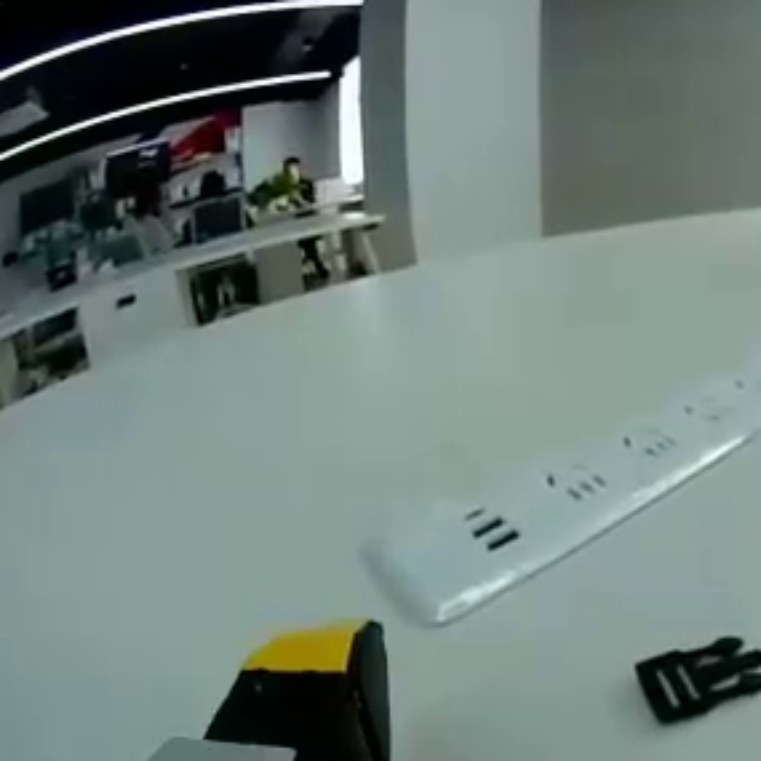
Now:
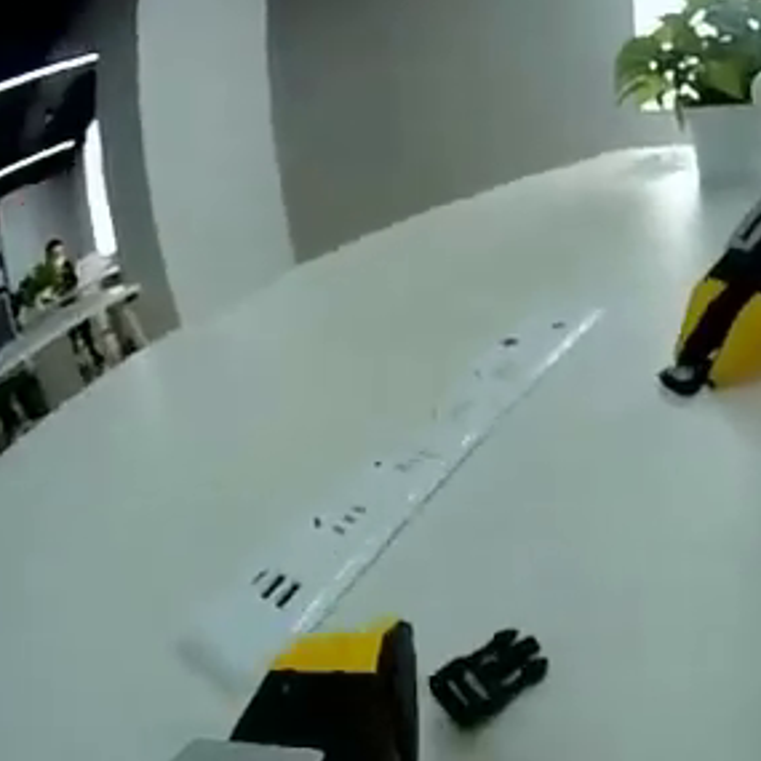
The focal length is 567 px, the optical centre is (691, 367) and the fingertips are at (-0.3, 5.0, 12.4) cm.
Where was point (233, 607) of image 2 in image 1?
[436, 532]
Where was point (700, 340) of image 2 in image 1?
out of view
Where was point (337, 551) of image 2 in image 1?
[568, 513]
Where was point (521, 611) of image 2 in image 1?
[750, 618]
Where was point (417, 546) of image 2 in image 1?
[655, 530]
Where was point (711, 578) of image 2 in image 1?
out of view
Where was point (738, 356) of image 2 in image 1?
out of view
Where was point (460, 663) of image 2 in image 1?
[675, 656]
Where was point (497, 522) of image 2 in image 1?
[743, 530]
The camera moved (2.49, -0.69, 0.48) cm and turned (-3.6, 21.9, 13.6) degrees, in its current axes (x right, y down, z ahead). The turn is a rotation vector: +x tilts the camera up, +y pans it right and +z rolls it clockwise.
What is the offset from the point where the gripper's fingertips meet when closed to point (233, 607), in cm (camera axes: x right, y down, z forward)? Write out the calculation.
Same point in image 1: (436, 532)
Lens distortion: too large to triangulate
Estimated depth ≈ 14.4 cm
Right of the camera ≈ -17.0 cm
Down from the camera ≈ 8.9 cm
From the fingertips = (right, down, depth) − fingertips = (-17.0, 8.9, 14.4) − (-0.3, 5.0, 12.4) = (-16.7, 3.9, 2.0) cm
Is that point where the fingertips would close? no
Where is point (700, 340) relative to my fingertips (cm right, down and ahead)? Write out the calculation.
Same point in image 1: out of view, so can't triangulate
Estimated depth ≈ 28.2 cm
Right of the camera = (x − centre x) × depth / focal length = (700 − 691) × 28.2 / 567 = 0.4 cm
Down from the camera = (y − centre y) × depth / focal length = (340 − 367) × 28.2 / 567 = -1.3 cm
From the fingertips = (right, down, depth) − fingertips = (0.4, -1.3, 28.2) − (-0.3, 5.0, 12.4) = (0.7, -6.3, 15.8) cm
Is that point where the fingertips would close? no
